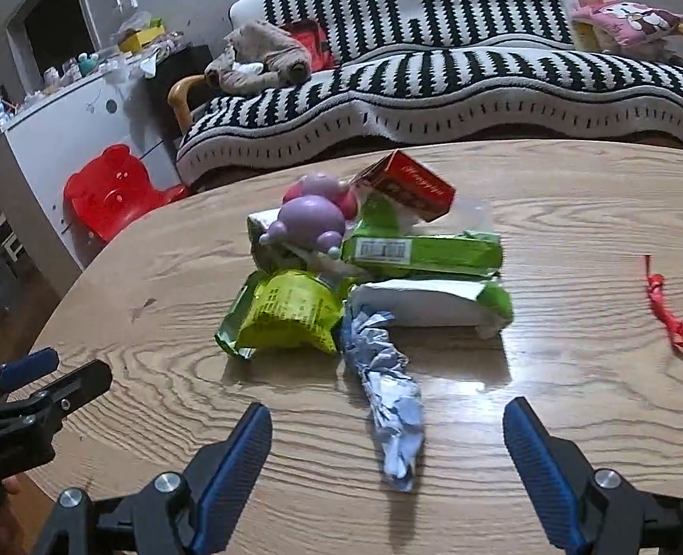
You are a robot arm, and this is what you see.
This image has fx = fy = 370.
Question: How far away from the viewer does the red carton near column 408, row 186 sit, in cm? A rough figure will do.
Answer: 25 centimetres

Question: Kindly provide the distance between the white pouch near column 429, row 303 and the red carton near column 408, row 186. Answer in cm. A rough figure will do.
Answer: 8 centimetres

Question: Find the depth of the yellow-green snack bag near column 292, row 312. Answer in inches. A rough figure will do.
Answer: 10 inches

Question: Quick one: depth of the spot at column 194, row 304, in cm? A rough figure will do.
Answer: 37 centimetres

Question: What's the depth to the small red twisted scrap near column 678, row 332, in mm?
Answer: 172 millimetres

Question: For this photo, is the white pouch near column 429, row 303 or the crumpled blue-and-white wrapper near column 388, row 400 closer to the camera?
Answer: The crumpled blue-and-white wrapper

